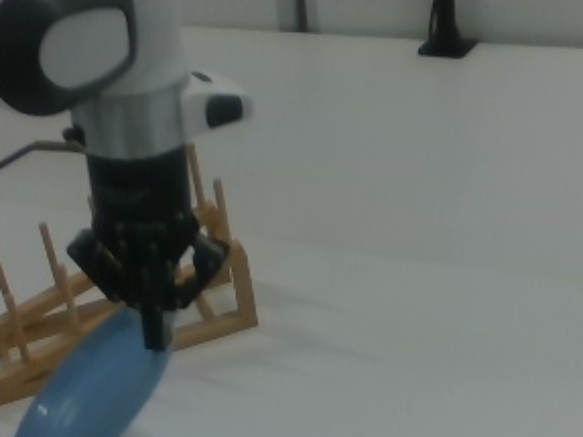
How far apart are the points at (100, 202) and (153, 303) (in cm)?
10.1
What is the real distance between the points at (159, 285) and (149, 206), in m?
0.077
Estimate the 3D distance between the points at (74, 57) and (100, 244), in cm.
21.9
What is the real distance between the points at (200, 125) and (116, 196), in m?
0.079
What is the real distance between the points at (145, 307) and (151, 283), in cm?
2.8
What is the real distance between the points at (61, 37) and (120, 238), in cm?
20.7
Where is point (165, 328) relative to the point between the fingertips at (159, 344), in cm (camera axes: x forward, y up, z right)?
-1.9, 1.4, 0.6
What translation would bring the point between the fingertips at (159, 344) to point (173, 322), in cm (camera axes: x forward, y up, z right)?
-1.4, 1.8, 1.3
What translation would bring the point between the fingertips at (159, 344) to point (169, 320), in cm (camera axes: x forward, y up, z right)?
-2.4, 2.0, 1.0
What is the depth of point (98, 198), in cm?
90.1
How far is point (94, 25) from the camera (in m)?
0.770
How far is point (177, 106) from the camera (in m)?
0.865
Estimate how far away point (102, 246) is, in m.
0.962
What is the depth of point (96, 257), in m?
0.962
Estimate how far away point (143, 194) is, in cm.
88.7
